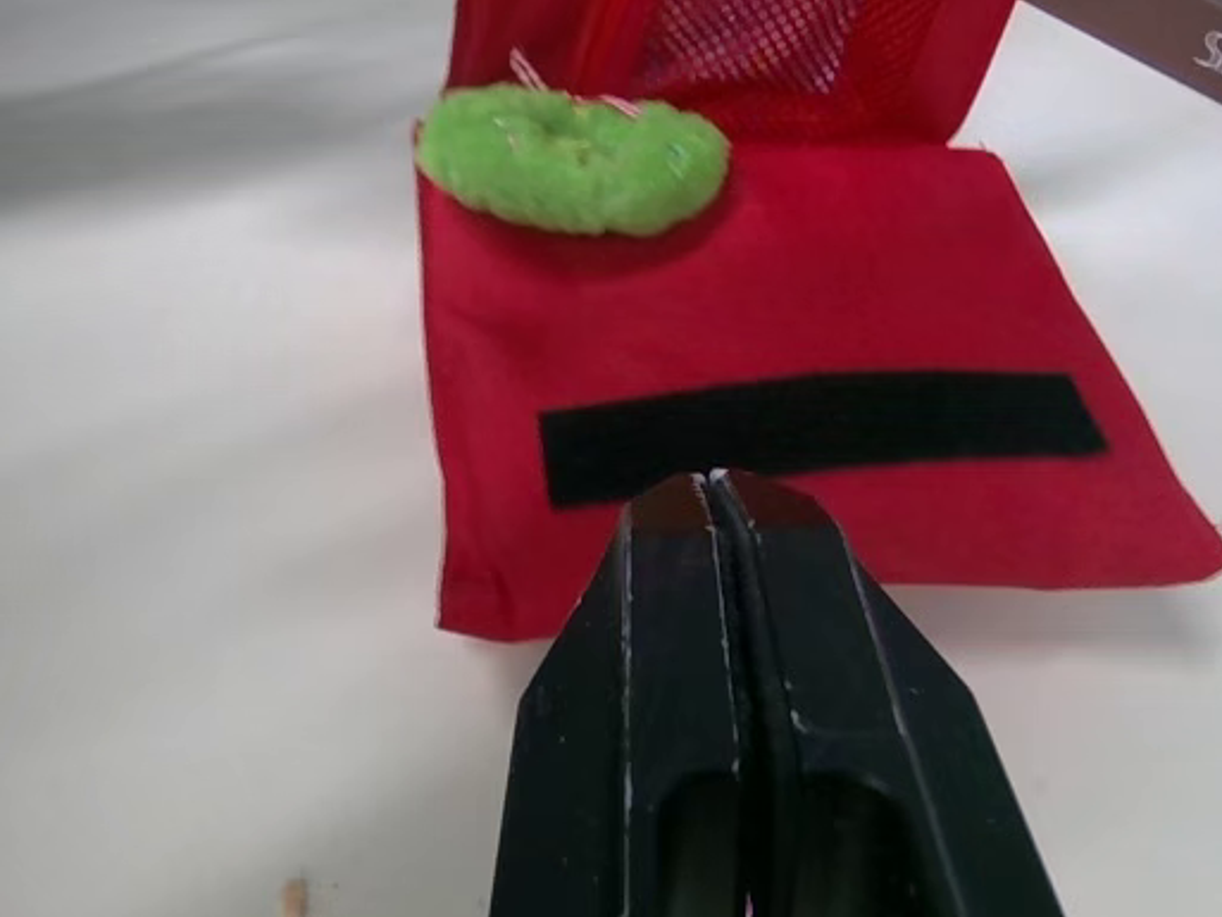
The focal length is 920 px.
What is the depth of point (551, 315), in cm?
22.4
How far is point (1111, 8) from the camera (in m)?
0.421
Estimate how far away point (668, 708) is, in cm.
6.2
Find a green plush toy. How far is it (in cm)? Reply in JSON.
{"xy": [534, 158], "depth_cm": 23.0}
